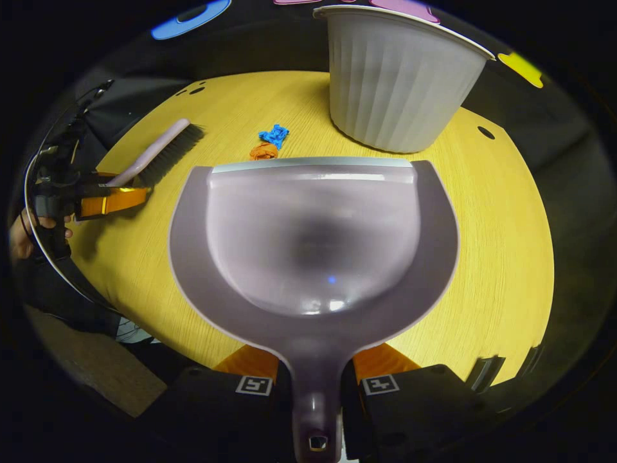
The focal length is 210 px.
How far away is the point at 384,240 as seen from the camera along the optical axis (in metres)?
0.156

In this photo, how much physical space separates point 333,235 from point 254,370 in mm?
122

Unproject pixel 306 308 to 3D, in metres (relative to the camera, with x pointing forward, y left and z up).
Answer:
(0.143, 0.001, -0.065)

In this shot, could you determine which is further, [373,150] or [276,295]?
[373,150]

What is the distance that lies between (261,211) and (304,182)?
4.5 centimetres

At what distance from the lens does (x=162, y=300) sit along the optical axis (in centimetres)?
18.8

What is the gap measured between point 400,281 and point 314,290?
66 mm

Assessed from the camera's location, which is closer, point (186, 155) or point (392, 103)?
point (392, 103)

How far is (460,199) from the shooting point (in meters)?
0.224

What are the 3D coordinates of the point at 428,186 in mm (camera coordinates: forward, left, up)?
(149, -101, 43)

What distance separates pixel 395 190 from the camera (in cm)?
16.3

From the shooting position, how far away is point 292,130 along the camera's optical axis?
0.925 feet

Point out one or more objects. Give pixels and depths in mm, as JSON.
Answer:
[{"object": "bin", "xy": [394, 90], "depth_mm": 146}, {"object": "orange scrap", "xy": [263, 152], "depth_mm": 242}, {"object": "broom", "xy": [156, 151], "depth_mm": 218}, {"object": "grey dustpan", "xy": [313, 244], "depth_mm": 161}]

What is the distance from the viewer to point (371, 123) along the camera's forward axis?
214 mm

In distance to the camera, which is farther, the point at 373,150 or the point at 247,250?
the point at 373,150

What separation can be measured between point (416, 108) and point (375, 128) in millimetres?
67

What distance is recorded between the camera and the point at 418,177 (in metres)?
0.160

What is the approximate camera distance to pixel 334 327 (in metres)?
0.122
